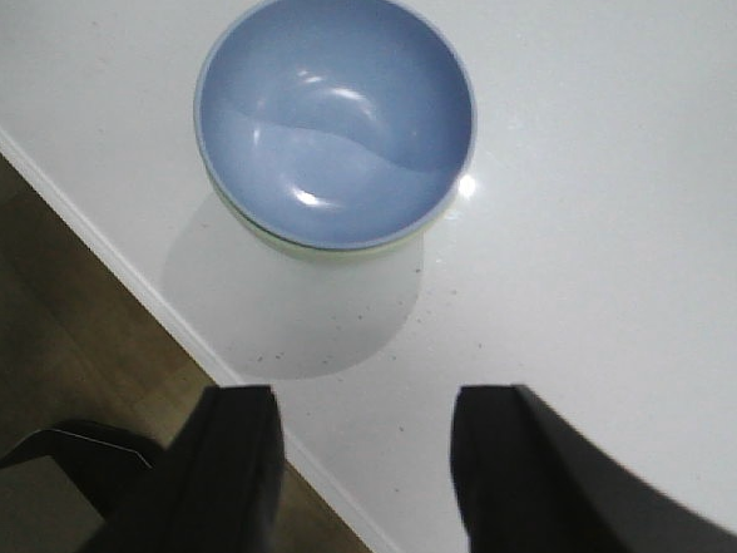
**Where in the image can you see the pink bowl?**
I can't see the pink bowl here.

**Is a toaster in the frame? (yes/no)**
no

